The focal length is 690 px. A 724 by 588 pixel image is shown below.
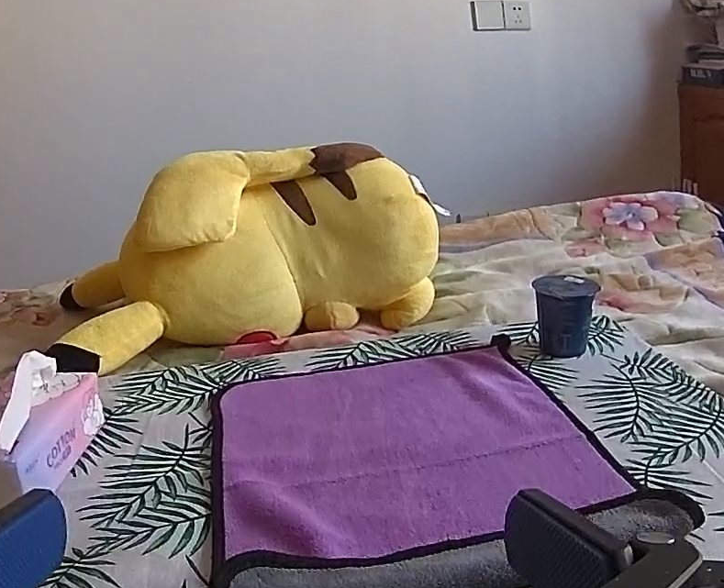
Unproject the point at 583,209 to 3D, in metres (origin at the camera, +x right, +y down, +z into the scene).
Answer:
(0.386, -0.149, 1.143)

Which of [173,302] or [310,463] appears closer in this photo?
[310,463]

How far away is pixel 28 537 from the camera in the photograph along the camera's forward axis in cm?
11.2

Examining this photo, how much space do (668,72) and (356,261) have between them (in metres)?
1.567

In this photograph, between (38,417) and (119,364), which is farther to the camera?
(119,364)

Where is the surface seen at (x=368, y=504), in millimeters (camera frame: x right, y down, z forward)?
(6, 137, 433)

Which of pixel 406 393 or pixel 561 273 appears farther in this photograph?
pixel 561 273

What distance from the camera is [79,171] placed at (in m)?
1.672

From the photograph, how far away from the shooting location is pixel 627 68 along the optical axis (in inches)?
72.45

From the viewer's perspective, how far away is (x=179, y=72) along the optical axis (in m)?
1.646

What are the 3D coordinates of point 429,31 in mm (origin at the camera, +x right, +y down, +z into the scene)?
(191, -698, 1725)

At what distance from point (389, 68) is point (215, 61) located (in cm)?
45.2

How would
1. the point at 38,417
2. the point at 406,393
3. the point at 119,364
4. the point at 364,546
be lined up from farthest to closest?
the point at 119,364 > the point at 406,393 > the point at 38,417 > the point at 364,546

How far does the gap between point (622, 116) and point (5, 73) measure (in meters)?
1.726

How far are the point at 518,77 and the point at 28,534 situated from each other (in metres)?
1.879

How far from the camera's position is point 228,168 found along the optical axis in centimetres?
77.0

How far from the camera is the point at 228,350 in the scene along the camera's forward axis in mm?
745

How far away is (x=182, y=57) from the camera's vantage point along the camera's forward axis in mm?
1636

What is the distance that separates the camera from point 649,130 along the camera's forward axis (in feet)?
6.263

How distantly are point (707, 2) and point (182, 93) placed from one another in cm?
151.6

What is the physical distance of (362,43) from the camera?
5.594 ft

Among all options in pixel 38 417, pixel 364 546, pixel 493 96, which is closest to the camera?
pixel 364 546

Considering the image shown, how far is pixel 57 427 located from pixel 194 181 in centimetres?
35.8
